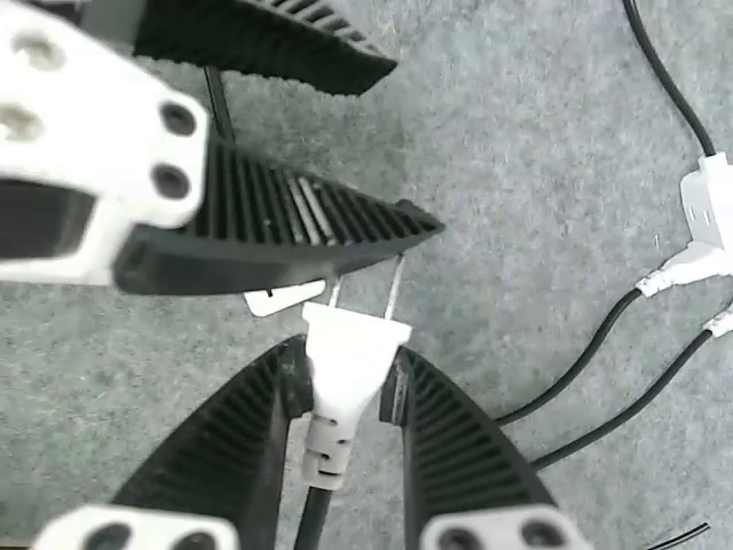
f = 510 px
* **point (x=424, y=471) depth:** 87 mm
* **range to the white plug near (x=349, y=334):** 111 mm
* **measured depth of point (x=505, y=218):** 235 mm
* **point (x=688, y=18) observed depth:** 246 mm
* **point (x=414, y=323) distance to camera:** 232 mm
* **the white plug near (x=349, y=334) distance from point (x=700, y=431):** 270 mm
